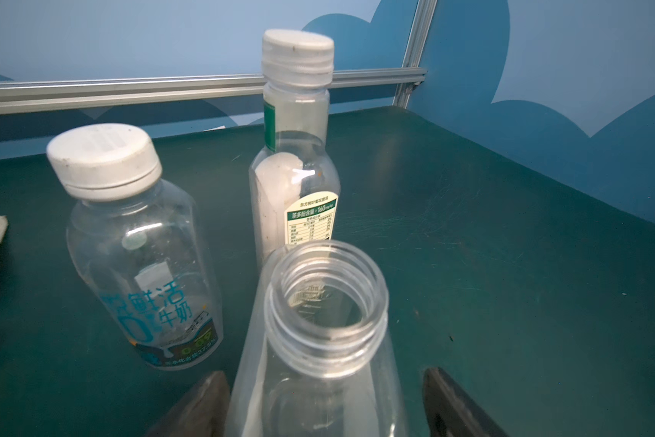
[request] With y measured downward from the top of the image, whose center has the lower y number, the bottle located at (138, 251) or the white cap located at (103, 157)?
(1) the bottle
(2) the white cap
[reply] 2
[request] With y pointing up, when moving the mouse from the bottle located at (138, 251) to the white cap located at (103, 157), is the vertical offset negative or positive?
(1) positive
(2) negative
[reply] 1
